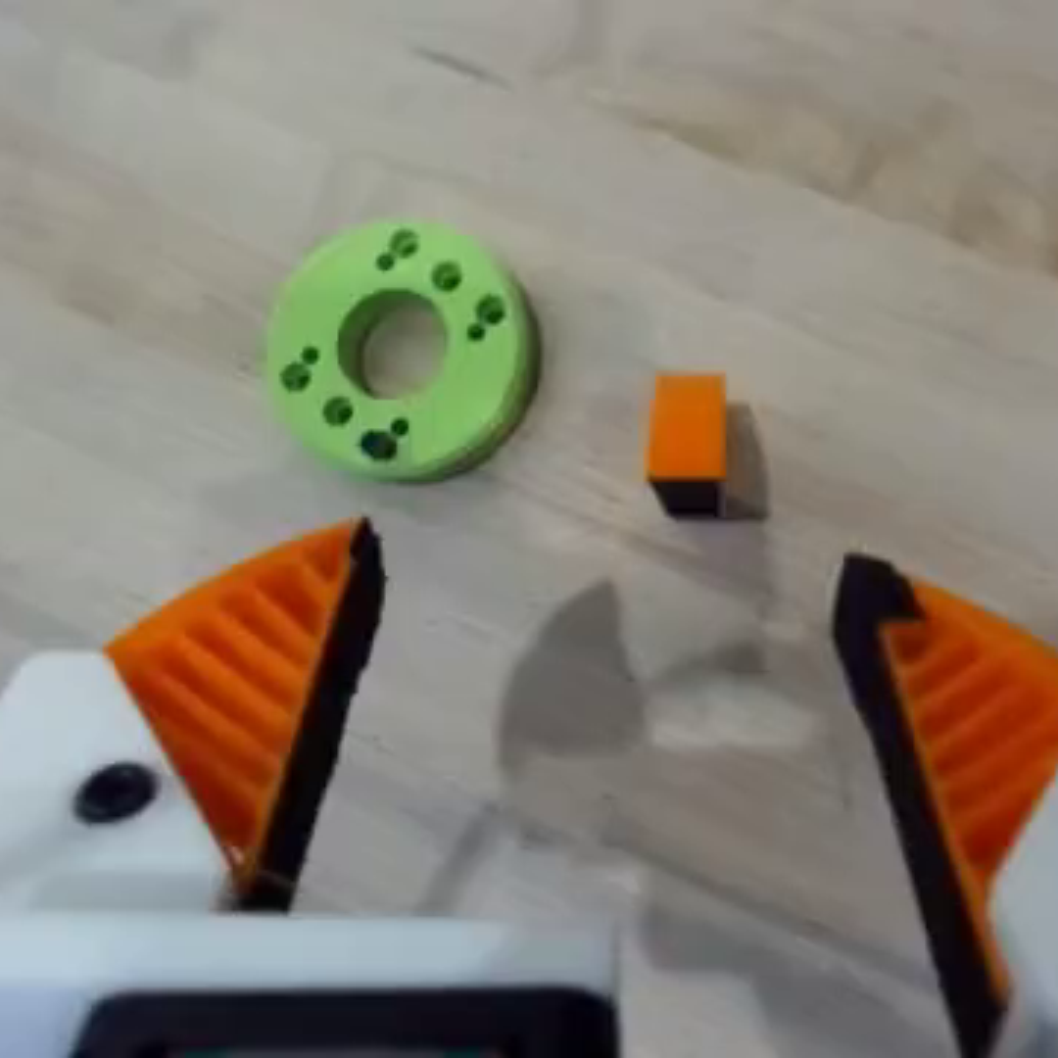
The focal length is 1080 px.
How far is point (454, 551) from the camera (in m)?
0.362
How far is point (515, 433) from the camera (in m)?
0.365
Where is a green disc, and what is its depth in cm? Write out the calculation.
Position in the image: (398, 439)
Edge pixels: (268, 351), (536, 351)
Span in pixels = 536 - 268 = 268 px
Actual span ≈ 9.0 cm
Depth = focal length · actual span / span in pixels = 1080 · 9.0 / 268 = 36.3 cm
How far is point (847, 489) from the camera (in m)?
0.349
